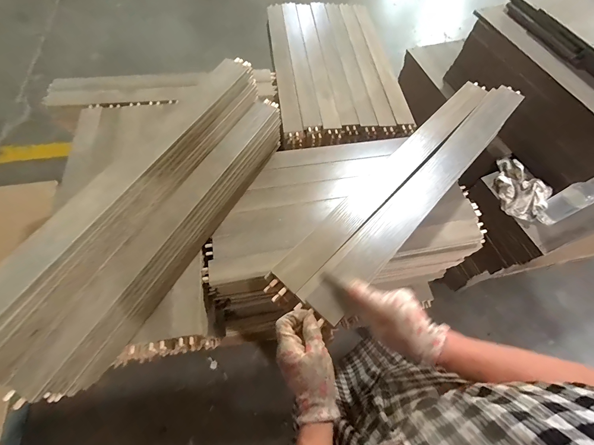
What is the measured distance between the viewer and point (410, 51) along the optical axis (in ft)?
3.754

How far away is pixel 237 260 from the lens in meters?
0.679

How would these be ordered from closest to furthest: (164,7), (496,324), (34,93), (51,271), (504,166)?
(51,271)
(504,166)
(496,324)
(34,93)
(164,7)

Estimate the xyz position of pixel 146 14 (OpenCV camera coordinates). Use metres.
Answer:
(-1.081, -1.499, 2.095)

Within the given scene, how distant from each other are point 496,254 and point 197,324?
88.3 cm

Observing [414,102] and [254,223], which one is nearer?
[254,223]

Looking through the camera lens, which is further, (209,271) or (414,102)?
(414,102)

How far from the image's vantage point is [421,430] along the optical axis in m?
0.263

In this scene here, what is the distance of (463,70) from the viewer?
979mm

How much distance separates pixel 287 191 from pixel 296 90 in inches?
13.78

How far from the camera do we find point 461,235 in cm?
71.3

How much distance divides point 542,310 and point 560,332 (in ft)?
0.358

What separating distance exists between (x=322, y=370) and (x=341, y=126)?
0.672m

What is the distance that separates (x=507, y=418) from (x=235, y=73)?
0.609m

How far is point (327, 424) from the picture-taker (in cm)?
35.9

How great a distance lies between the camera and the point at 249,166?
2.223ft

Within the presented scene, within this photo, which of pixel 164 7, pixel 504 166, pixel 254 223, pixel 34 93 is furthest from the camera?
pixel 164 7

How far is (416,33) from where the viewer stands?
202.7cm

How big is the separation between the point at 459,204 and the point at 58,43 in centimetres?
240.9

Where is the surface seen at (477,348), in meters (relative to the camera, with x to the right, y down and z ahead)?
(0.222, 0.154, 0.370)

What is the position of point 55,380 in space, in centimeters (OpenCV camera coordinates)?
(-33.9, 22.2, 43.5)

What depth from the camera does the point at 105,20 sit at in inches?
77.02

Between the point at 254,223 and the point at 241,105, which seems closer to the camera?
the point at 241,105
